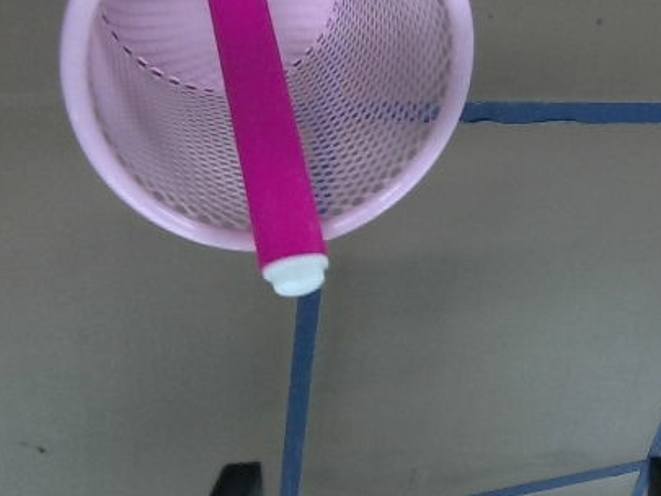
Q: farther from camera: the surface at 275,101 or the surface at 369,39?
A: the surface at 369,39
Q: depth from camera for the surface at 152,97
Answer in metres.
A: about 0.234 m
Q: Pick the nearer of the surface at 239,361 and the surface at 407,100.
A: the surface at 407,100
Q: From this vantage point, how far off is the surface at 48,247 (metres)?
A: about 0.283 m
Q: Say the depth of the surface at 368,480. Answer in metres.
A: about 0.407 m
